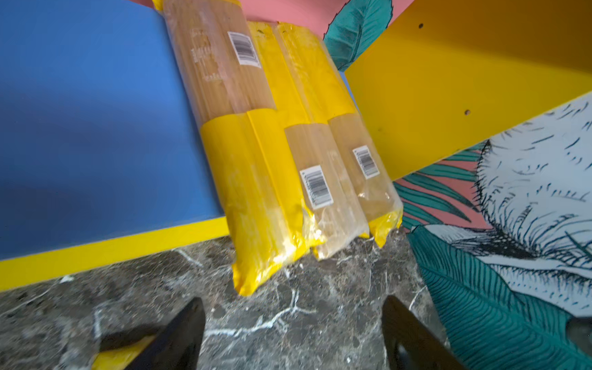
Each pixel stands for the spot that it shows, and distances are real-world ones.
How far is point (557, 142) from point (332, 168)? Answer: 20.3 inches.
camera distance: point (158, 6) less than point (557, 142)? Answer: Yes.
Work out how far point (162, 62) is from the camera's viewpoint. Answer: 8.0 inches.
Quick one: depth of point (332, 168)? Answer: 9.7 inches.
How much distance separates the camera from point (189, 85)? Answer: 7.7 inches.
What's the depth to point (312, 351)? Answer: 13.7 inches.
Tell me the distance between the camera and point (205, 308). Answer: 11.2 inches.
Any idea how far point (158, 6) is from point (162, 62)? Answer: 2.3 inches.
